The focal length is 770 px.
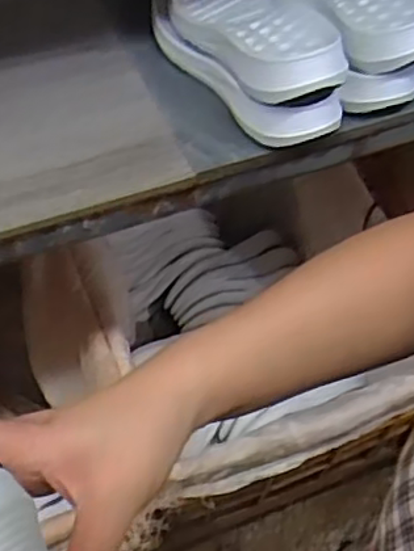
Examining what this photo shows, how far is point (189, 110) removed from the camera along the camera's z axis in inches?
29.25

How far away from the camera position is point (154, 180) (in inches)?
26.94

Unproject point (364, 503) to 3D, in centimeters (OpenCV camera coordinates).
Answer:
(31.1, 44.9, 148.6)

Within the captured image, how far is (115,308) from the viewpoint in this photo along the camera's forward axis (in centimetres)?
145.9

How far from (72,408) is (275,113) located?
39.6 cm

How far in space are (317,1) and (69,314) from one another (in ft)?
1.822

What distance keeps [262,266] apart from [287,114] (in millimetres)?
830

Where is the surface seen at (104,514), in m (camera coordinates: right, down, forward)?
(-0.044, 0.103, 0.329)

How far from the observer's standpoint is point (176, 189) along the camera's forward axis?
2.288 ft

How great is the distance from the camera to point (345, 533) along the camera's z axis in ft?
4.845

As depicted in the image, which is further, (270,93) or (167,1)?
(167,1)

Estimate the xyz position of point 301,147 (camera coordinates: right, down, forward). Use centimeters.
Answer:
(8.7, -11.7, 70.7)

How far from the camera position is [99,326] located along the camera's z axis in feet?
3.644

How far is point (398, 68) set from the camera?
2.254ft

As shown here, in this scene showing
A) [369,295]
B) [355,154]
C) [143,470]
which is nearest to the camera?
[143,470]

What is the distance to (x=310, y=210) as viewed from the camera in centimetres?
139.5

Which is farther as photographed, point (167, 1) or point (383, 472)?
point (383, 472)

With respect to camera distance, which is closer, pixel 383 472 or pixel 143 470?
pixel 143 470

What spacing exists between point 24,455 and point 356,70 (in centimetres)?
49.7

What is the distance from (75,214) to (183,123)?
5.62 inches

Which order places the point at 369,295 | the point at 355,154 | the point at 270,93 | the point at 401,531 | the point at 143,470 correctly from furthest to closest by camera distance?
the point at 355,154 → the point at 270,93 → the point at 369,295 → the point at 143,470 → the point at 401,531

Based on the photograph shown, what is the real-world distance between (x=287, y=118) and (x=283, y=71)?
0.152 feet

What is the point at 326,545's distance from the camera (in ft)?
4.774
